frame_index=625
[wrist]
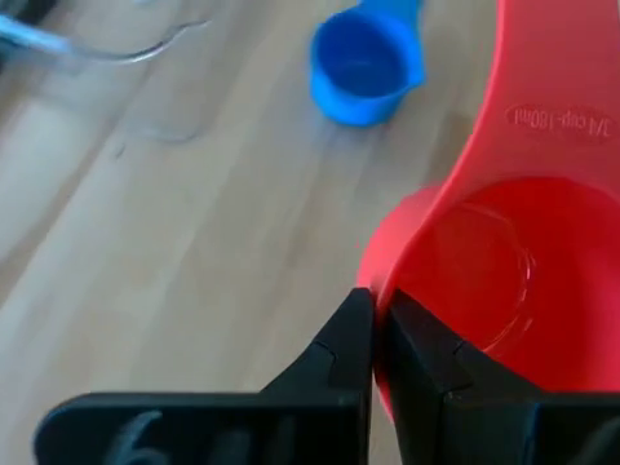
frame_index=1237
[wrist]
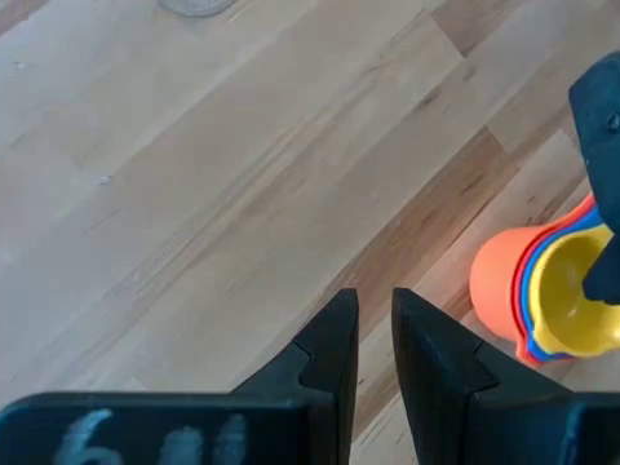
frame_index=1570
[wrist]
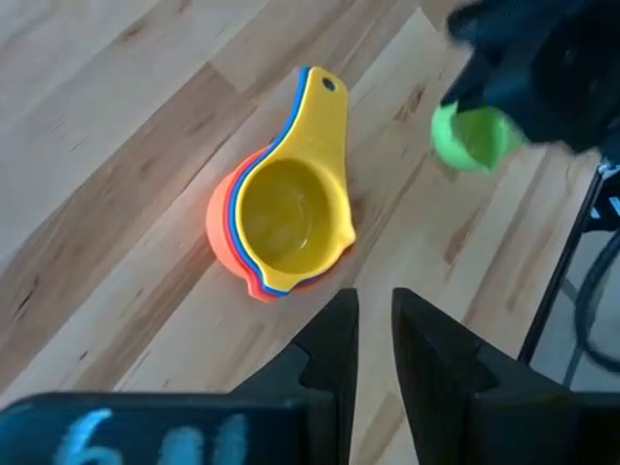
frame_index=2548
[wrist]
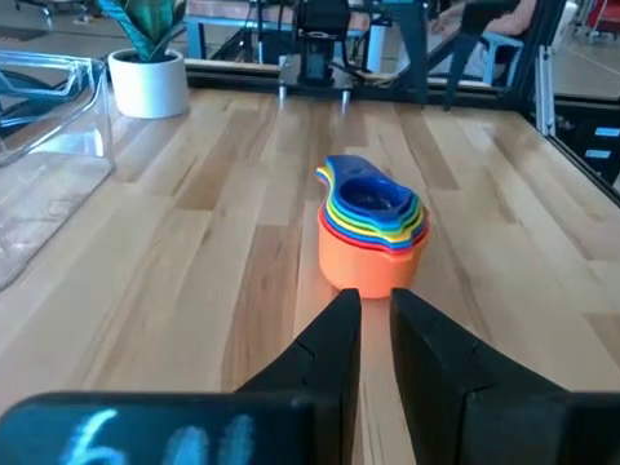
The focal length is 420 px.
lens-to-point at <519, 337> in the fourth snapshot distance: 0.293m
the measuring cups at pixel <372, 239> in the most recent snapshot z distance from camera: 0.283m
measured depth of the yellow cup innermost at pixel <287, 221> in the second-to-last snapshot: 0.283m
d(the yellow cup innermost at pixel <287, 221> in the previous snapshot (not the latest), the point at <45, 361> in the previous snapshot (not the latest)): 0.158m
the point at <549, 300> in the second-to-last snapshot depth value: 0.459m
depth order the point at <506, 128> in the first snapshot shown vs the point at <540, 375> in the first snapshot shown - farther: The point at <540, 375> in the first snapshot shown
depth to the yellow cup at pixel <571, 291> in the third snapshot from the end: 0.252m
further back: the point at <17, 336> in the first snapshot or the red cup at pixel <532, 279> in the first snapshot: The point at <17, 336> in the first snapshot
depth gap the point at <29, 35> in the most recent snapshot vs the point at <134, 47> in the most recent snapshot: 3.583m
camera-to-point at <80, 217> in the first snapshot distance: 0.296m
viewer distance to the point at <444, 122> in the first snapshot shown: 0.329m
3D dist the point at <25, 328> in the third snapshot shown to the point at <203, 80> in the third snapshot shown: 0.181m
